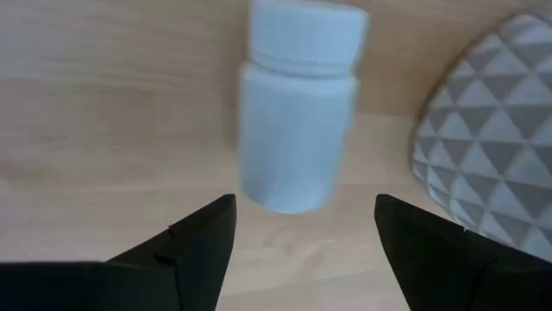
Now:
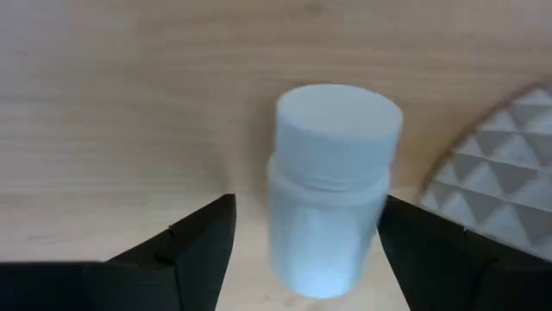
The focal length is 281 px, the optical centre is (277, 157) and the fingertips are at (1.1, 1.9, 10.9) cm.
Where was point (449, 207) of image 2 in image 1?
[446, 128]
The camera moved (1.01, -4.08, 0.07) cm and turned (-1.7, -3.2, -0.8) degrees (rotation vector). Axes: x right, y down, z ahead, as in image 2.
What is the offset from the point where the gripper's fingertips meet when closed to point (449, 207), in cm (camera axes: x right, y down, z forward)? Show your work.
Same point in image 1: (446, 128)
Lens distortion: small
With the camera's turn undone = (446, 128) rotated by (1.7, 3.2, 0.8) degrees = (469, 121)
Parallax in y = 121 - 207 = -86 px
Pixels from centre = 121 - 157 = -36 px
Depth = (focal length * move down - pixels from centre * move ahead) / parallax = (281 * (-4.08) - (-36) * 0.07) / (-86) = (-1146.48 - (-2.52)) / (-86) = -1143.96 / (-86) = 13.3 cm
Right of the camera = (x - centre x) * depth / focal length = (449 - 277) * 13.3 / 281 = 8.1 cm
Down from the camera = (y - centre y) * depth / focal length = (207 - 157) * 13.3 / 281 = 2.4 cm
From the fingertips = (right, down, depth) - fingertips = (8.1, 2.4, 13.3) - (1.1, 1.9, 10.9) = (7.0, 0.5, 2.4) cm
Between the fingers? no
